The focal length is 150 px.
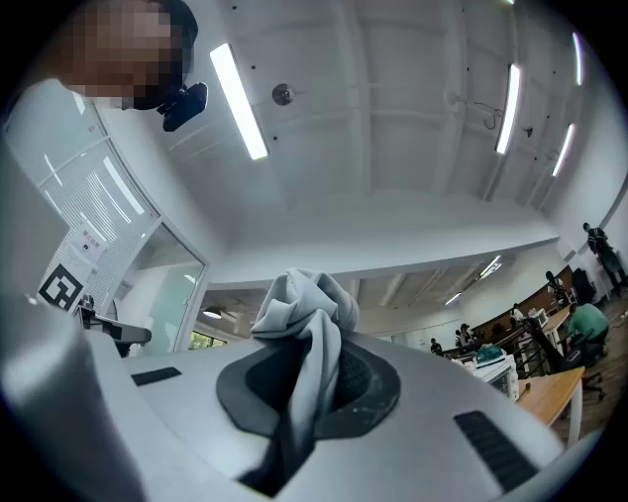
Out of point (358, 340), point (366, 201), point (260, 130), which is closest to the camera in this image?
point (358, 340)

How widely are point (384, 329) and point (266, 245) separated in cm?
565.9

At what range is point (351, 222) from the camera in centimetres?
223.8

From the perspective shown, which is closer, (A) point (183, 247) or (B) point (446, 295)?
(A) point (183, 247)

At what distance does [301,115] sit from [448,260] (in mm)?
2791

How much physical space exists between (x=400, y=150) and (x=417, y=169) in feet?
1.72

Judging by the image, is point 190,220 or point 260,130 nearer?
point 260,130

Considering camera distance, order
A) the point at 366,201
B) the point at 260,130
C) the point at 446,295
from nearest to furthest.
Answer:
the point at 260,130, the point at 366,201, the point at 446,295

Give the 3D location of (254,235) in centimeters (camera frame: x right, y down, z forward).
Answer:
(-103.4, -27.4, 247.5)

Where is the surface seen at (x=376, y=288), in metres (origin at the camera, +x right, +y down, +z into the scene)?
(2.172, 1.300, 4.868)

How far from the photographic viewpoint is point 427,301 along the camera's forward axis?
5.18m

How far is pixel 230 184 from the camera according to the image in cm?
229.5

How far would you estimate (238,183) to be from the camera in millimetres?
2289

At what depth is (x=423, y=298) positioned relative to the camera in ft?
16.41

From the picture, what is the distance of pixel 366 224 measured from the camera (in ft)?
7.05

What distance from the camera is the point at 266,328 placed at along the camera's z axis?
0.291ft

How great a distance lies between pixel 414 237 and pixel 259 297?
15.598ft

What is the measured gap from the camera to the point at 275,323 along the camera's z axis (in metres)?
0.09

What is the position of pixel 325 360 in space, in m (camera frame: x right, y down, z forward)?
(0.007, 0.068, 0.081)

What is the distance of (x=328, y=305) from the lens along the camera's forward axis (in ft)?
0.33

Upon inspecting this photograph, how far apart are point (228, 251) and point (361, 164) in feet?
8.55

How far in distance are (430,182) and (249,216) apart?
3.65 m

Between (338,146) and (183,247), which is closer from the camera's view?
(183,247)
